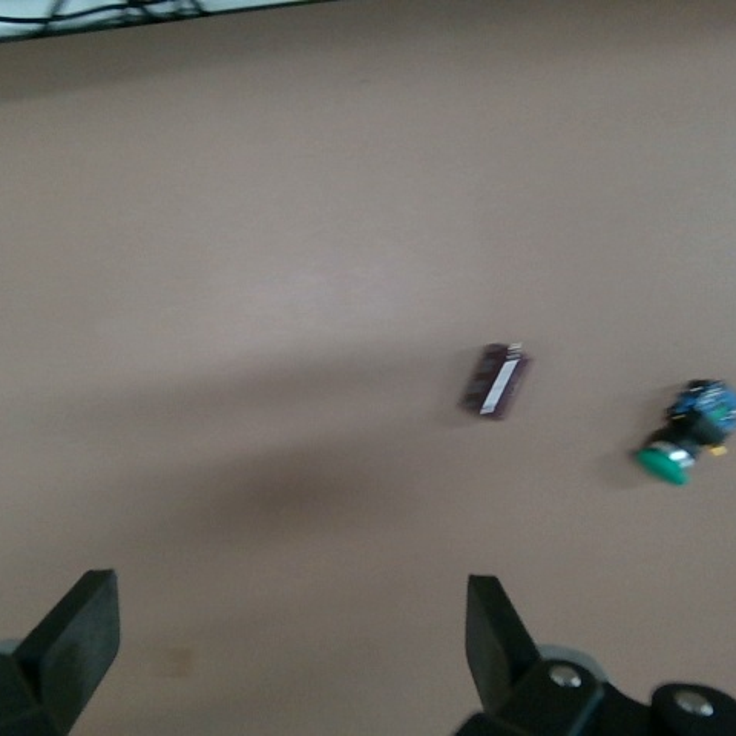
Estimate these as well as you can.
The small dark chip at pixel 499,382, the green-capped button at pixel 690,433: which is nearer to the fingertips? the small dark chip
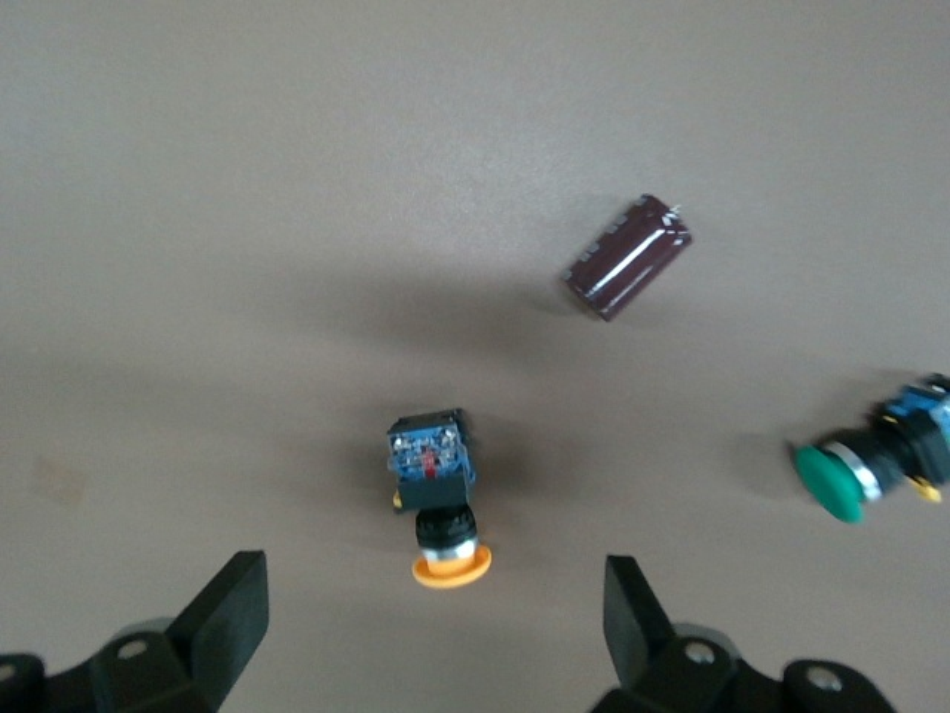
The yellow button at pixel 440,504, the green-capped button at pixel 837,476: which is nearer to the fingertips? the yellow button
